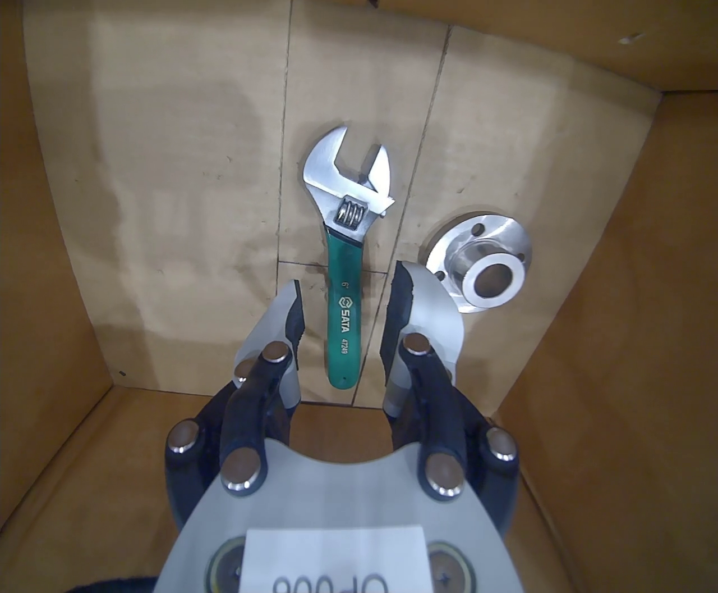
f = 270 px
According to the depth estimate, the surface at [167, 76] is 0.102m from the camera.
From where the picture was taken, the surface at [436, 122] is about 0.113m away.
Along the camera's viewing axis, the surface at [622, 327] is 0.122m out.
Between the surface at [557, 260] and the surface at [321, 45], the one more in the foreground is the surface at [321, 45].
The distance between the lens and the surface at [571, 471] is 0.139m.
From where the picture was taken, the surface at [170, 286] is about 0.148m away.
